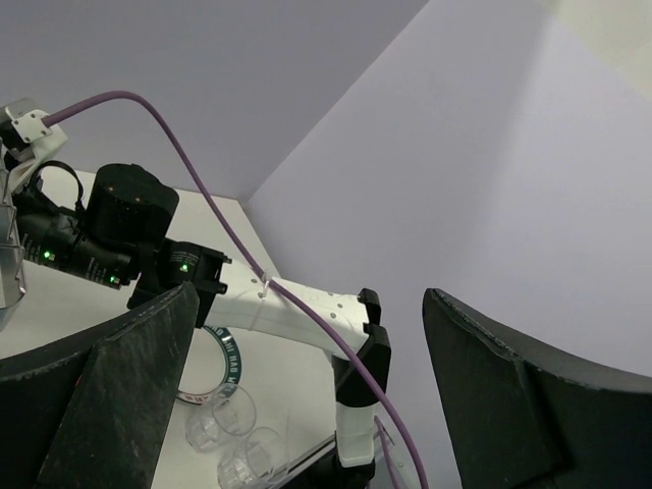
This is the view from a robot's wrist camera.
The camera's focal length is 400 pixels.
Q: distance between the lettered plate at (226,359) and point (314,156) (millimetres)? Best guess: 609mm.
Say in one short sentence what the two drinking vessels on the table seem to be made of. They seem to be made of clear glass or transparent plastic.
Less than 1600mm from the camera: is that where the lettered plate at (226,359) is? yes
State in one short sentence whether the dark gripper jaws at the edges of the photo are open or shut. The gripper jaws are open, with a wide gap between them.
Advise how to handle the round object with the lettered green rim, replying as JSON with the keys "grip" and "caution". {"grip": "Pinch it gently by the rim and keep it level while lifting", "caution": "Avoid knocking the clear cups beside it or the robot arm above it"}
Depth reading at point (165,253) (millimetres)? Around 409mm.
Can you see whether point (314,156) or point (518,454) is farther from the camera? Point (314,156) is more distant.
